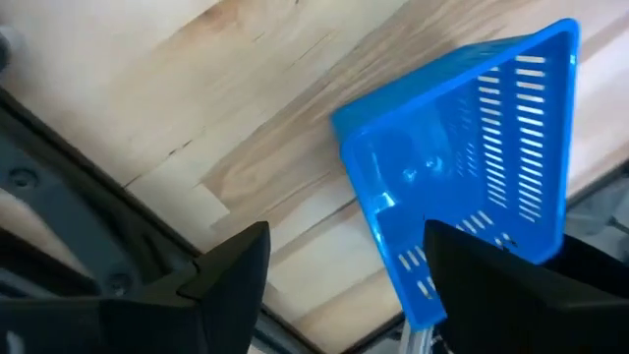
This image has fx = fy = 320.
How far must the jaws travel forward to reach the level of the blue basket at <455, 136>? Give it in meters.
Looks like 0.119 m.
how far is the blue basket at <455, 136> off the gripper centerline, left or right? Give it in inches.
That's 3.3 in to the right.
